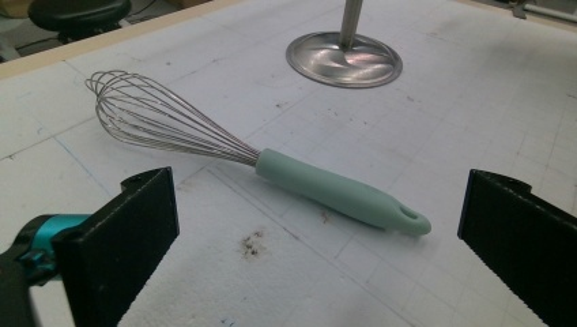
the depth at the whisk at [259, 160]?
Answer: about 21.3 cm
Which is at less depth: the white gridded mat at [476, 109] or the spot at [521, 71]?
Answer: the white gridded mat at [476, 109]
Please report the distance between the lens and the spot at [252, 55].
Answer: about 37.8 cm
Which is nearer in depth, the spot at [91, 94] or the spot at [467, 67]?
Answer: the spot at [91, 94]
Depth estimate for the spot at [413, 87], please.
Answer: about 34.3 cm
